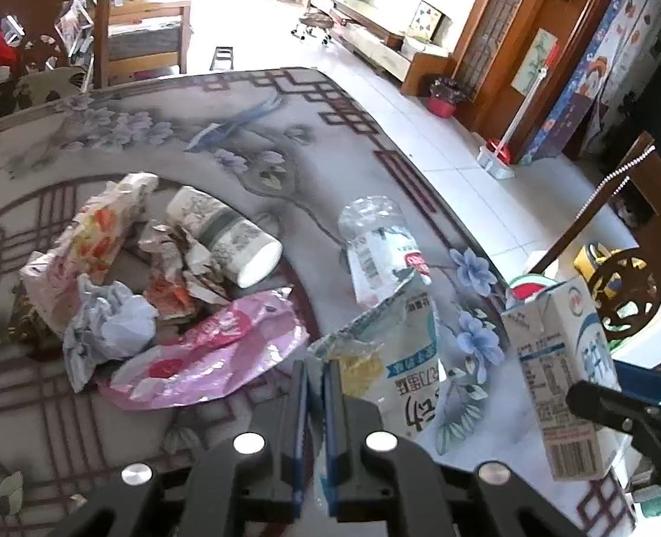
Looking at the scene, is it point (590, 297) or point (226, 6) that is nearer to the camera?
point (590, 297)

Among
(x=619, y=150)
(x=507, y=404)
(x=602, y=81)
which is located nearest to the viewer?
(x=507, y=404)

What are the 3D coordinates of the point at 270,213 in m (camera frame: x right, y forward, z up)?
(-0.062, 0.370, 0.057)

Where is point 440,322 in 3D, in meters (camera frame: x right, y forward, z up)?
(0.107, 0.339, -0.052)

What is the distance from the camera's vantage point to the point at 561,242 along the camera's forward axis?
0.677 m

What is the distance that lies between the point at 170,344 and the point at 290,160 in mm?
281

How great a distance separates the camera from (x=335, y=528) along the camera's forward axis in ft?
0.685

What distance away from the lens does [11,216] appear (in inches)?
11.28

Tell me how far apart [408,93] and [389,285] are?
103.27 inches

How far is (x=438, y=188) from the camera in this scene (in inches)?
72.46

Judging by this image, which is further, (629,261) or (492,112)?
(492,112)

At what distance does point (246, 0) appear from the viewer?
11.735ft

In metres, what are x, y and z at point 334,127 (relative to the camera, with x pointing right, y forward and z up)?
(0.006, 0.505, 0.205)

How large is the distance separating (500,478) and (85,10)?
6.998 ft

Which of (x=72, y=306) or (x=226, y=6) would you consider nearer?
(x=72, y=306)

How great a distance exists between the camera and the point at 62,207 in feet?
1.022

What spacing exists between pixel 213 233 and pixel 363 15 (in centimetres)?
322.7

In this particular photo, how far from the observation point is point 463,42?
219.0 centimetres

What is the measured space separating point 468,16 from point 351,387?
2853 mm

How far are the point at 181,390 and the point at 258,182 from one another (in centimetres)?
25.2

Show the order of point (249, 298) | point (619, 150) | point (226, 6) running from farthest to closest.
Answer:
point (226, 6) > point (619, 150) > point (249, 298)

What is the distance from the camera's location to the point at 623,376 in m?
0.163

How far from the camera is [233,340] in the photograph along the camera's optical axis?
25.0 centimetres
